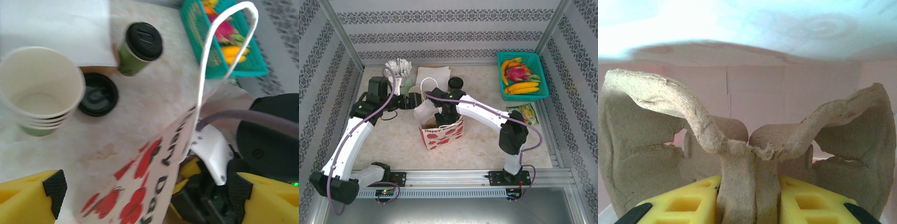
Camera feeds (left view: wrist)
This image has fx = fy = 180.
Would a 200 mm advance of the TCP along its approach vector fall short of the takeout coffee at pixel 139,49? Yes.
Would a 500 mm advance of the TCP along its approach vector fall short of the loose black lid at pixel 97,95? No.
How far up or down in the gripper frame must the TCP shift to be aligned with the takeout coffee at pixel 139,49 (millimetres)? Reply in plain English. Moving 28 mm up aligns it.
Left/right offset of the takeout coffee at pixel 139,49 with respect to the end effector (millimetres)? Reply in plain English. About 17 mm left, I think.
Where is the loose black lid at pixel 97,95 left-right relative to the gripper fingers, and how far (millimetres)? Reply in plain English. Estimate: 105 mm left.
